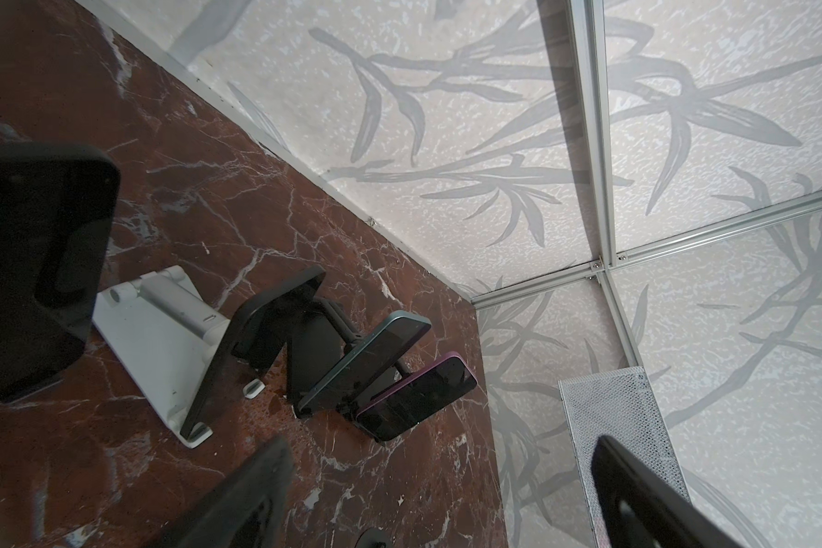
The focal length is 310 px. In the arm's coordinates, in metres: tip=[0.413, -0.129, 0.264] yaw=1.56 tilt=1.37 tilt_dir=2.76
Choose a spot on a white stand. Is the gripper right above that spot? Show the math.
White stand: pixel (158, 336)
Where the gripper would land: (72, 507)
Error right in the image ~ -0.013 m (as if seen from straight overhead; perspective puts the point's pixel right of the landing spot)
Error up in the image ~ 0.097 m
Image right, in the arm's axes = (cos(yaw), sin(yaw)) = (cos(1.56), sin(1.56)) = (0.011, 1.000)
Image up, in the arm's axes = (-sin(yaw), cos(yaw)) = (-1.000, 0.011)
Move = error right * image right + error up * image up = -0.013 * (0.011, 1.000) + 0.097 * (-1.000, 0.011) = (-0.097, -0.012) m
New position = tip + move = (0.413, -0.129) + (-0.097, -0.012) = (0.316, -0.141) m
Distance to move = sqrt((-0.097)**2 + (-0.012)**2) = 0.098 m
Lined up (within 0.02 m)? 0.098 >= 0.02, so no
